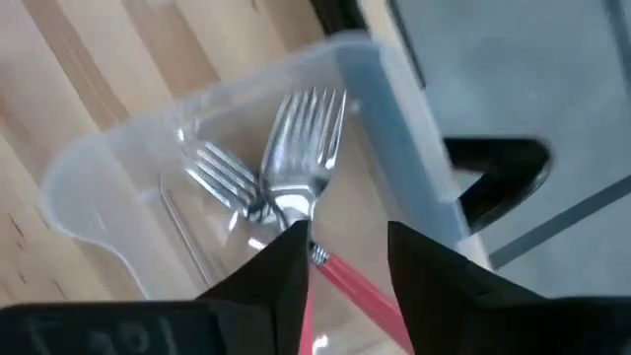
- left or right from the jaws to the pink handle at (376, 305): Right.
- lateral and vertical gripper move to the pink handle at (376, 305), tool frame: 20 mm to the right, 74 mm down.
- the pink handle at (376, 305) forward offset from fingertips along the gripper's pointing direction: 46 mm.
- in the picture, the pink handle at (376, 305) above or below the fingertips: Below.
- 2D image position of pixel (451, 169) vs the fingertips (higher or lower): Higher.
